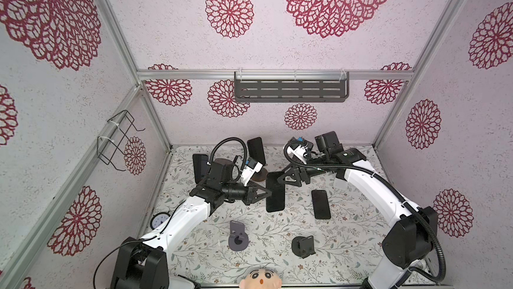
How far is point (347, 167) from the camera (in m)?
0.582
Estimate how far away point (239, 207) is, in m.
0.996
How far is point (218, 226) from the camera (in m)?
0.936
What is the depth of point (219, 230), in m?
0.927
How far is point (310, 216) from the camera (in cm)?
96.8
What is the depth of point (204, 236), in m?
0.909
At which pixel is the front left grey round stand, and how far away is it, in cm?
(238, 239), 84.6 cm
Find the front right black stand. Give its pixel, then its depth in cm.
(301, 243), 80.3 cm
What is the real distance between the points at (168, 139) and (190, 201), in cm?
79.6
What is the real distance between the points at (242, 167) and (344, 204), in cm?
55.4
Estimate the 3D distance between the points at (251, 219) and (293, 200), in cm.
21.5
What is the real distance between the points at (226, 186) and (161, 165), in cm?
70.2
